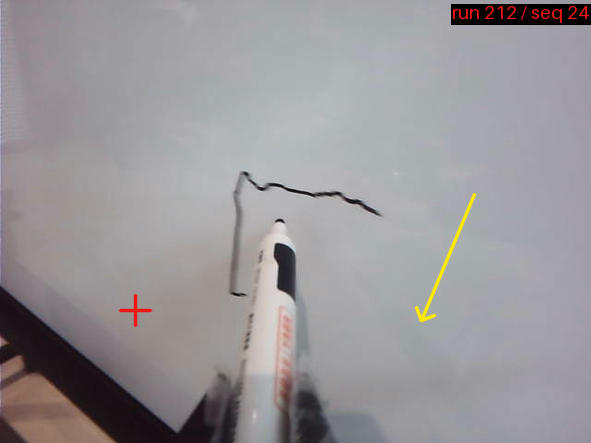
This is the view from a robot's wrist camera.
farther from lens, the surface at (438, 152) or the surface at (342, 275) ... the surface at (342, 275)
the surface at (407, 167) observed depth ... 17.9 centimetres
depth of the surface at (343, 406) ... 23.9 centimetres
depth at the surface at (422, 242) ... 18.3 centimetres
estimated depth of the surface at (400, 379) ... 21.2 centimetres
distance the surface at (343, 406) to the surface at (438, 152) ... 15.3 centimetres
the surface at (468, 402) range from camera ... 19.3 centimetres
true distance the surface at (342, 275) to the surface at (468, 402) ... 8.1 centimetres
